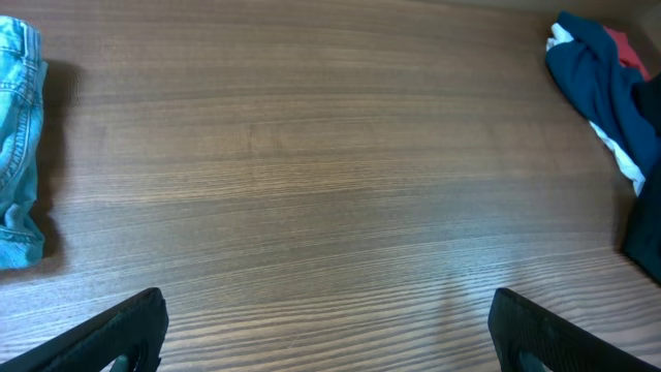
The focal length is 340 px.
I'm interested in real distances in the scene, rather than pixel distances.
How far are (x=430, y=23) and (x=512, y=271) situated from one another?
45.2cm

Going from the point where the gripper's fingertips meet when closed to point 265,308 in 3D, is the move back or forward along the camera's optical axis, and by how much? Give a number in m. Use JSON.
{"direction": "forward", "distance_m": 0.247}

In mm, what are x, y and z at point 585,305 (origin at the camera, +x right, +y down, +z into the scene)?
(331, 154, 432)

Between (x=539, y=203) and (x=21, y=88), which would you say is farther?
(x=539, y=203)

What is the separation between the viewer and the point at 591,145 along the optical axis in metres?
0.57

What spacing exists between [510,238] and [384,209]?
0.18m

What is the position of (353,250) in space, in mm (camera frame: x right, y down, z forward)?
(26, 74, 391)

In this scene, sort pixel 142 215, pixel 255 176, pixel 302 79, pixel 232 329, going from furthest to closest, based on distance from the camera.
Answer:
pixel 302 79 → pixel 255 176 → pixel 142 215 → pixel 232 329

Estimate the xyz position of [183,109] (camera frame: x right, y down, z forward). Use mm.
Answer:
(-185, -98, 417)

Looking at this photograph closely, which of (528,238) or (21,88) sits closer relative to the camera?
(21,88)

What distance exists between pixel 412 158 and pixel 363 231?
13.7 centimetres

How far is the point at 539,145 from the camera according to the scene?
21.35 inches

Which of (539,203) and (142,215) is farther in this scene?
(539,203)

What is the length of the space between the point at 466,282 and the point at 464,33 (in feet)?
1.53

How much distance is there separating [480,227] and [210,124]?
1.232 feet

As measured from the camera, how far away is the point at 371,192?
42.9 cm

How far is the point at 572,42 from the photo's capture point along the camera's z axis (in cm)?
63.2

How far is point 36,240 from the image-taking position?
0.30m

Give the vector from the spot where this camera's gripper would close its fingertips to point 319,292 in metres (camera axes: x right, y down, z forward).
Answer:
(-0.011, 0.080, 0.266)

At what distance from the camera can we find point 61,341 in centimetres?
6.4

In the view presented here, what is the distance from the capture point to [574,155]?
551 mm

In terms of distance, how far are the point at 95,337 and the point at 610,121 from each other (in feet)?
2.44

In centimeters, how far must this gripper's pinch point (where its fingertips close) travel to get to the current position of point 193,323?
27.8

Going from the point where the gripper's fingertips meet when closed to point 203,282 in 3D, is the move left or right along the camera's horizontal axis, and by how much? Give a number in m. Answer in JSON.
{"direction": "left", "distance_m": 0.128}

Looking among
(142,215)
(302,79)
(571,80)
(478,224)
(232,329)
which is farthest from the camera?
(571,80)

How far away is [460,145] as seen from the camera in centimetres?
50.1

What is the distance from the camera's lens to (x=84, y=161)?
1.187 feet
